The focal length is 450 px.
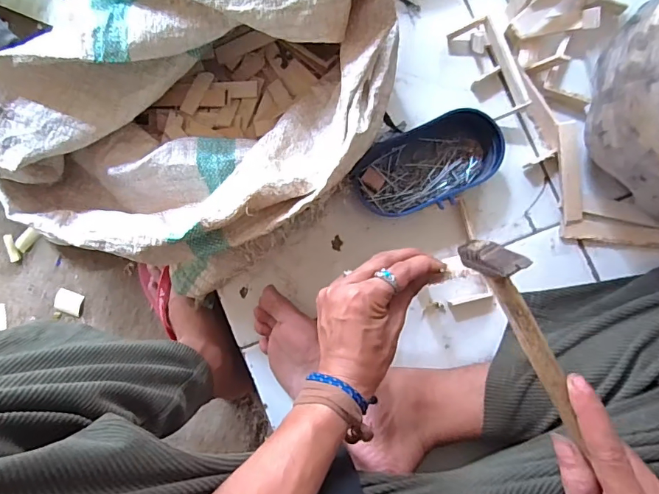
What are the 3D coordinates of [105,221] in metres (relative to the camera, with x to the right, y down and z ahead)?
(-0.237, -0.027, 0.444)

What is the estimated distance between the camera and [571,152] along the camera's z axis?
0.519m

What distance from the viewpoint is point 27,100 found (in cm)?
40.8

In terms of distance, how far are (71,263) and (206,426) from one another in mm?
323

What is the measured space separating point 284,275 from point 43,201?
308mm

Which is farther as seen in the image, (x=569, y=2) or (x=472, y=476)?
(x=569, y=2)

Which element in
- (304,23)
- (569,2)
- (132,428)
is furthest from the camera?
(569,2)

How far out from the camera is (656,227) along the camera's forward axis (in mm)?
527

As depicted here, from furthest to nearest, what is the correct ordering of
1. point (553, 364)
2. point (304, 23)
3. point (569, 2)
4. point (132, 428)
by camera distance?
point (569, 2) > point (304, 23) > point (553, 364) > point (132, 428)

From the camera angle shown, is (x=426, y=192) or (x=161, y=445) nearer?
(x=161, y=445)

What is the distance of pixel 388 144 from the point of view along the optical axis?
52.8 cm

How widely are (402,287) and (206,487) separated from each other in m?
0.213

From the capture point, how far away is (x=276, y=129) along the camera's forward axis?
1.445 ft

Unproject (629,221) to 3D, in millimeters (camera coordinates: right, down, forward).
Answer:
(314, -28, 530)

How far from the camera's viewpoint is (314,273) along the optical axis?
537 millimetres

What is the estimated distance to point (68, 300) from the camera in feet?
2.140

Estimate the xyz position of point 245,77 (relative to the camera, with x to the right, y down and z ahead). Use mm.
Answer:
(-102, -203, 522)

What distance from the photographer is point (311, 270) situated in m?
0.537

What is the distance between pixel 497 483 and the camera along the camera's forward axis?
0.389 m

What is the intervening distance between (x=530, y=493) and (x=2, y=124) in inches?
22.15

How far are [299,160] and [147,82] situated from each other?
0.607ft

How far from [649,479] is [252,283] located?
378mm

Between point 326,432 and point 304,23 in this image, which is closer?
point 326,432
